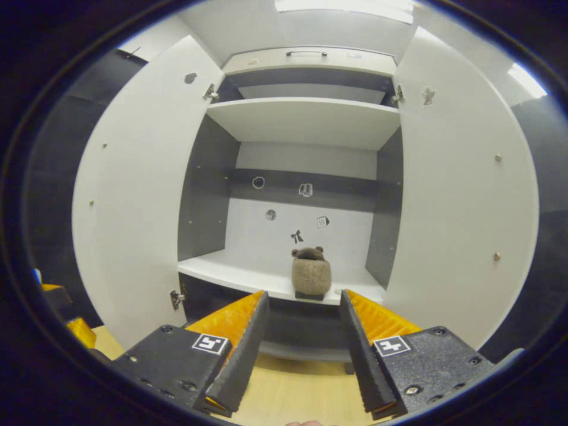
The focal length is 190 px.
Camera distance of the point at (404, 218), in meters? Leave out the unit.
0.29
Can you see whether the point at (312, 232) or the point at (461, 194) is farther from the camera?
point at (312, 232)
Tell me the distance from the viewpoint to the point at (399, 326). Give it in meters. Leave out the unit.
0.07
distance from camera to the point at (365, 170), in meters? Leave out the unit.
0.56
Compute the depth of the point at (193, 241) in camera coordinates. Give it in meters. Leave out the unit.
0.46
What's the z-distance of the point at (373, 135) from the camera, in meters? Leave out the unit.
0.44
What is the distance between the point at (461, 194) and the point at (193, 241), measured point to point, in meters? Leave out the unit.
0.56
